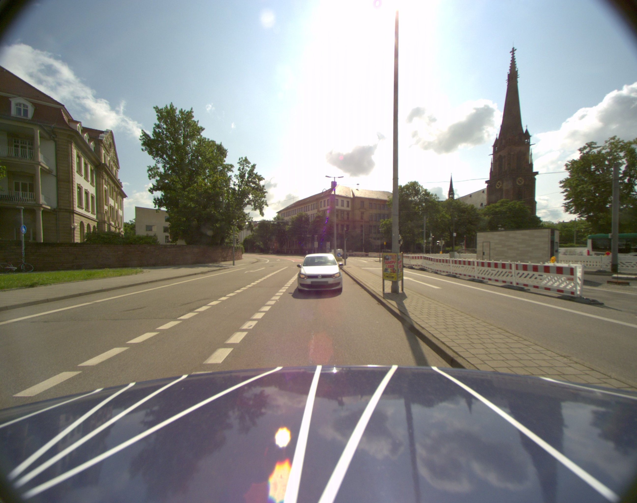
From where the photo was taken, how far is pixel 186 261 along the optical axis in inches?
1018

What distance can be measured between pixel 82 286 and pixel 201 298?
755 centimetres

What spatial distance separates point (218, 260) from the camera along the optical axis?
30997 millimetres

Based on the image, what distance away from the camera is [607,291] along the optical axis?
988 cm

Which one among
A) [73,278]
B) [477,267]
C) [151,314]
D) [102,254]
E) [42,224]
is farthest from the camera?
[42,224]

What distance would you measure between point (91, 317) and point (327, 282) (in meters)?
6.81

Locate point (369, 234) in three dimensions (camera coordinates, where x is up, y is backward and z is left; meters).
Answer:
(6.86, -77.79, -17.44)

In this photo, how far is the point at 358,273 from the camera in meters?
14.1

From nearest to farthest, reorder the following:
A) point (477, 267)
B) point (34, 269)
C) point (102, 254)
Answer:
1. point (477, 267)
2. point (34, 269)
3. point (102, 254)

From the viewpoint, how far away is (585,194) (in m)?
35.8

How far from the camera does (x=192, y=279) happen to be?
578 inches

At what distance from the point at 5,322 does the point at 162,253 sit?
762 inches

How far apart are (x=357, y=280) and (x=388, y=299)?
435cm

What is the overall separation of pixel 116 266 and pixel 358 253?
1837 inches

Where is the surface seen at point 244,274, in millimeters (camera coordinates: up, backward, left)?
(-1537, -16999, 5744)

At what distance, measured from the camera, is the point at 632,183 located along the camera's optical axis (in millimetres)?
37034

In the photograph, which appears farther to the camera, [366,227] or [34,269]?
[366,227]

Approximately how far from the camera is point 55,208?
2548 centimetres

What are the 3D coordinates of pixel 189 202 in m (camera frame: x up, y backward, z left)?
(6.77, -29.48, 17.19)

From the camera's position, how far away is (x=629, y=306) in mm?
6605

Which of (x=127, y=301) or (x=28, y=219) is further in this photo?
(x=28, y=219)

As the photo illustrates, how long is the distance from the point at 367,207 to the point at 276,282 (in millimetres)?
69946

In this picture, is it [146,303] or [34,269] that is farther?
[34,269]
